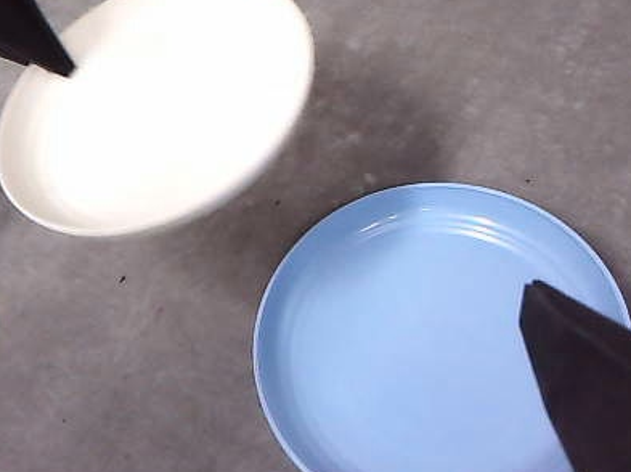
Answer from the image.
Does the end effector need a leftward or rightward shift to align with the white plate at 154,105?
Left, that's it.

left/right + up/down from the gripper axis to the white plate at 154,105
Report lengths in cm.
It's 6.0 cm to the left and 6.9 cm down in the gripper's frame.

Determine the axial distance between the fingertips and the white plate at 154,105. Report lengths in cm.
That'd be 30.5 cm.

